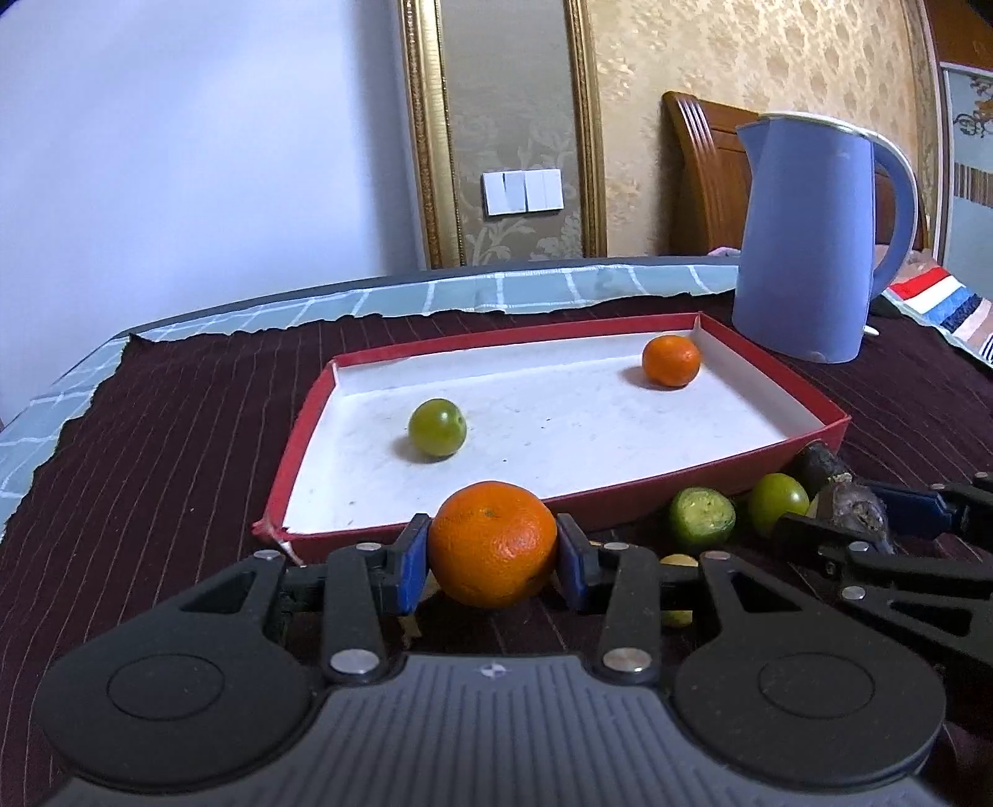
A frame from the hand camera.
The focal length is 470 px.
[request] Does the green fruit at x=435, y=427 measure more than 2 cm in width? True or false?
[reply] True.
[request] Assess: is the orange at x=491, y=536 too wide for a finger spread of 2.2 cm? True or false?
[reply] True.
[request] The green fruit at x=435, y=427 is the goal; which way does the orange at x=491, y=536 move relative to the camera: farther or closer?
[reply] farther
